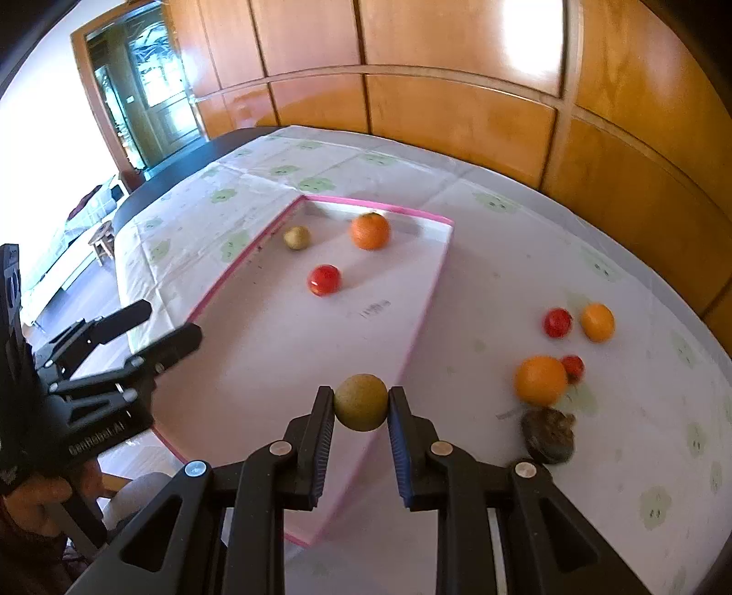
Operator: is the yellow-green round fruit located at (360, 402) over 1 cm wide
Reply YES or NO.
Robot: YES
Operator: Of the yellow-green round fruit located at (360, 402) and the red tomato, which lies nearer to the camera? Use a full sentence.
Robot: Of the red tomato and the yellow-green round fruit located at (360, 402), the one nearer the lens is the yellow-green round fruit.
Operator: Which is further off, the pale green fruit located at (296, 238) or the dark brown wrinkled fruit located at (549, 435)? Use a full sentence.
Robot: As for the pale green fruit located at (296, 238) and the dark brown wrinkled fruit located at (549, 435), the farther away is the pale green fruit.
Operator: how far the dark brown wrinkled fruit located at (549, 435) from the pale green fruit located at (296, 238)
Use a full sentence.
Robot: distance from the dark brown wrinkled fruit located at (549, 435) to the pale green fruit located at (296, 238) is roughly 28.3 cm
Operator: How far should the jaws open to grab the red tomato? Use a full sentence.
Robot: The real width of the red tomato is roughly 3.1 cm.
